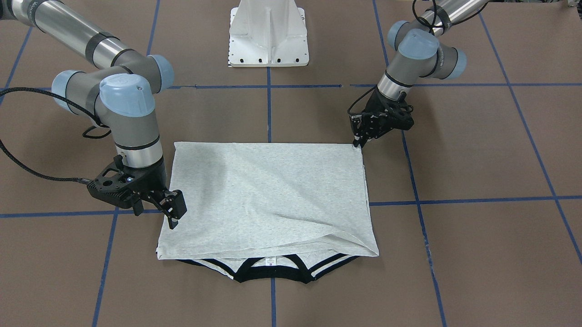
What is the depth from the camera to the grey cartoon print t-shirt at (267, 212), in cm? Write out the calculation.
Real size ≈ 37.0 cm
Edges: (267, 142), (267, 281)
Size in the image = 281 - 142 = 139 px
Focal length ≈ 310 px
Distance = focal length × real size / size in the image = 310 × 37.0 / 139 = 82.5 cm
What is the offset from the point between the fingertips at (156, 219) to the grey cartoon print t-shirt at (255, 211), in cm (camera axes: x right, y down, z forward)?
20.8, -0.1, 10.9
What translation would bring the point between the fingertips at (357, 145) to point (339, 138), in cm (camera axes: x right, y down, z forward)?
-4.8, -2.0, 2.3
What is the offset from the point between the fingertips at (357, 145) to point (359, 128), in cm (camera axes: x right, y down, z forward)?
-0.5, -4.2, -5.6
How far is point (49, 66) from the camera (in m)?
0.994
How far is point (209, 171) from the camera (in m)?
0.857
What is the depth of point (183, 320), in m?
0.716
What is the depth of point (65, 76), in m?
0.544
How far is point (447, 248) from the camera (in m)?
0.809
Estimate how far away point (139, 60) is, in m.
0.636
